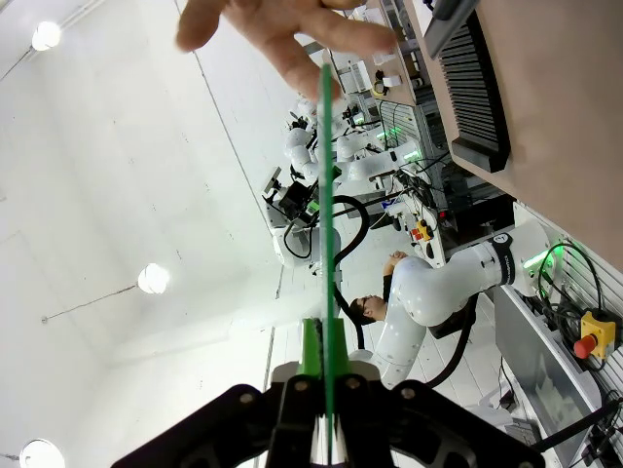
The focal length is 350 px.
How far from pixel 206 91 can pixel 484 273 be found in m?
4.541

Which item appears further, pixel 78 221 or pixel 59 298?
pixel 78 221

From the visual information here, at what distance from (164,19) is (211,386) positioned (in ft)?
15.538

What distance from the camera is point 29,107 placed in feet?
12.769

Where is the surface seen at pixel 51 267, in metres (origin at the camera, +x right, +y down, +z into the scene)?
(-3.751, 0.373, 4.011)

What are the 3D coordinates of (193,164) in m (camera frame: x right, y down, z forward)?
(-1.736, -1.118, 4.790)

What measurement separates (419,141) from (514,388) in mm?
1269

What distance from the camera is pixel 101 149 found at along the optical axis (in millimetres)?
4487

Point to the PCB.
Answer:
[328, 186]

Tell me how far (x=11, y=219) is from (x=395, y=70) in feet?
15.991

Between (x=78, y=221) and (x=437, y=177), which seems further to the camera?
(x=78, y=221)

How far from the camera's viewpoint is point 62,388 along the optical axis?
11.552ft

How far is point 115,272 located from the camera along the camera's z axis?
5344mm

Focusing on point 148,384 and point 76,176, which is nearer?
point 148,384

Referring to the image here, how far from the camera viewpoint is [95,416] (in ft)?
11.495

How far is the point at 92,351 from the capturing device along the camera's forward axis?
433.0 cm

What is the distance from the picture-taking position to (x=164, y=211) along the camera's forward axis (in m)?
5.078

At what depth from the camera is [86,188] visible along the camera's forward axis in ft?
15.505
